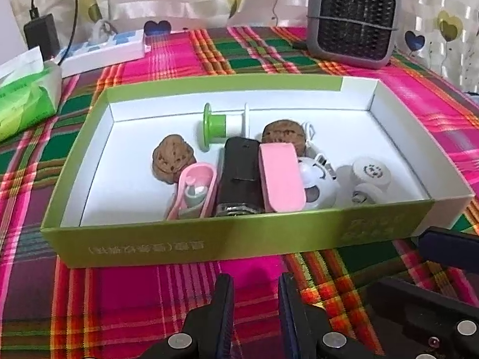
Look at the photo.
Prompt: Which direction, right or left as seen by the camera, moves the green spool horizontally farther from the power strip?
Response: right

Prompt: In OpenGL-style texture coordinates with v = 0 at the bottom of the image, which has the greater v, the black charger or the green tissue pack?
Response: the black charger

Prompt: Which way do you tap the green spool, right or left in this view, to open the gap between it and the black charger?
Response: right

